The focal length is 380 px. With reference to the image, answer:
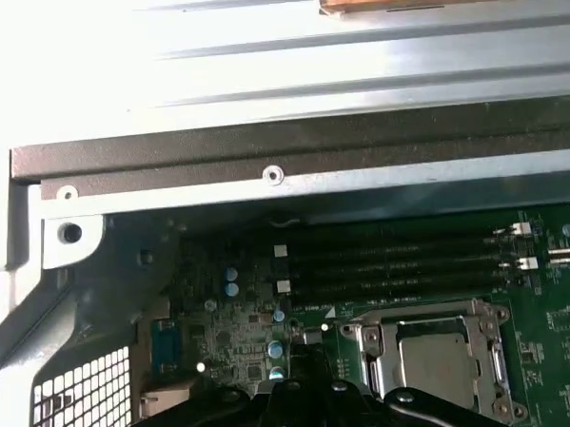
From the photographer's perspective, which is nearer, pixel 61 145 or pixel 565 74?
pixel 61 145

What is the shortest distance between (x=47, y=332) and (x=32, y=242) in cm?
2.9

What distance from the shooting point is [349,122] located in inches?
3.56

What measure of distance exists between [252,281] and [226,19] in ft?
0.652

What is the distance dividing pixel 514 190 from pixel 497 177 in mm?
119

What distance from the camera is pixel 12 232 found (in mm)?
90

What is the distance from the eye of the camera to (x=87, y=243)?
3.60 inches

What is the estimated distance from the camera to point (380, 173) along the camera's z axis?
90mm

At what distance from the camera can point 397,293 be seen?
229 millimetres

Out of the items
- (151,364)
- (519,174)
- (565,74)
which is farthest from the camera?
(565,74)

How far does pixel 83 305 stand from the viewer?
0.113 metres

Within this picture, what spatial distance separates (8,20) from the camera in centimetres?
28.9

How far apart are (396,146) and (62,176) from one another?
0.082 meters

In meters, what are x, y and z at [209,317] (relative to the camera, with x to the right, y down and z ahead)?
(-0.046, 0.064, 0.230)

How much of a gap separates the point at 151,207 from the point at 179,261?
6.04 inches

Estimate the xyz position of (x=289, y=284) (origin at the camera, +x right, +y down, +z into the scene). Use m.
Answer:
(0.003, 0.040, 0.214)

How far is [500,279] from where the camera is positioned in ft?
0.748

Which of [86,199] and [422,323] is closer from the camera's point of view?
[86,199]

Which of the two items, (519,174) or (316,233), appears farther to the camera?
(316,233)

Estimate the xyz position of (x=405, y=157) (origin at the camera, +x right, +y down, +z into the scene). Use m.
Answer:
(0.029, -0.013, 0.090)

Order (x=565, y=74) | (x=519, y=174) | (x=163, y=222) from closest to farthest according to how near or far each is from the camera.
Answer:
(x=519, y=174) → (x=163, y=222) → (x=565, y=74)

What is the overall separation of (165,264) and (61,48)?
220 mm

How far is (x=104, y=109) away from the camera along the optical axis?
0.278 metres
